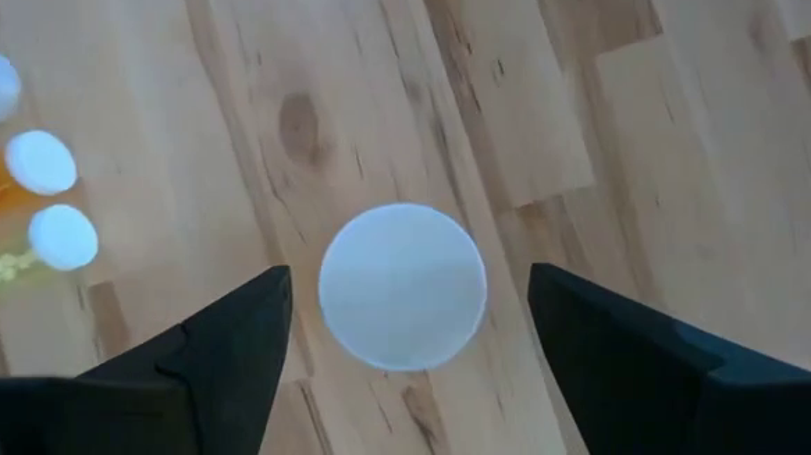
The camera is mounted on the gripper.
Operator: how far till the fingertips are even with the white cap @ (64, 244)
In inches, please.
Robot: Still 2.6 inches.
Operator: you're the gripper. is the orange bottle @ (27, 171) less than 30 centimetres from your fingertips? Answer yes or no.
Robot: yes
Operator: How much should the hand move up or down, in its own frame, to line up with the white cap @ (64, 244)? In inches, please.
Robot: Shift 0.9 inches down.
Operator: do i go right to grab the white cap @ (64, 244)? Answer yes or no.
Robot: no
